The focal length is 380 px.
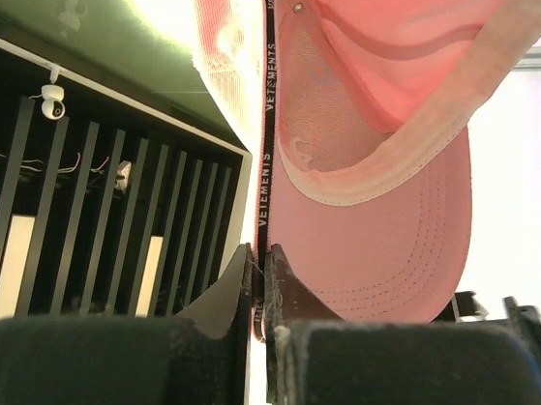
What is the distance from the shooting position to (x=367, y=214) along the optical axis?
0.721ft

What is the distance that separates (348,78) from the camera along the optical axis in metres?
0.230

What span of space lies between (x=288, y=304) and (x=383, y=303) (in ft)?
0.445

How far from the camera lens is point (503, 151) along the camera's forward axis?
2.209ft

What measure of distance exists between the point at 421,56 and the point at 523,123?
0.570 m

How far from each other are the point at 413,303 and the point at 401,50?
0.144m

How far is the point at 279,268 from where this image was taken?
116 millimetres

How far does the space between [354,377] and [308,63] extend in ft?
0.694

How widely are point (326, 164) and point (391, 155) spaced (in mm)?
37

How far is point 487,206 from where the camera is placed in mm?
675

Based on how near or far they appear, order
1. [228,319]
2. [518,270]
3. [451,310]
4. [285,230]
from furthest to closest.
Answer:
[518,270] > [451,310] > [285,230] > [228,319]

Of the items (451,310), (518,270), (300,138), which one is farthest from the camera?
(518,270)

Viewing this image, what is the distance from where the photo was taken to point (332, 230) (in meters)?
0.208

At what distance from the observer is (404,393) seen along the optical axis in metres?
0.031

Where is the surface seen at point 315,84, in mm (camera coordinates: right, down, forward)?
(27, -69, 224)

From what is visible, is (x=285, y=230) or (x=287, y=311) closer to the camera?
(x=287, y=311)

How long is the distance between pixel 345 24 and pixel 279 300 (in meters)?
0.187

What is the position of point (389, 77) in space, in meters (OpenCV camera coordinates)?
(0.071, -0.075, 0.229)

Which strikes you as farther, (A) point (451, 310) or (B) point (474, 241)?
(B) point (474, 241)

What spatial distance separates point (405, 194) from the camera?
22.7 cm

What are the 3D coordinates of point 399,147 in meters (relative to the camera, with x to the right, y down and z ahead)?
(0.073, -0.031, 0.218)

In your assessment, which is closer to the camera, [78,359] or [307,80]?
[78,359]

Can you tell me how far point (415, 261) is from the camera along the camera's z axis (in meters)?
0.217
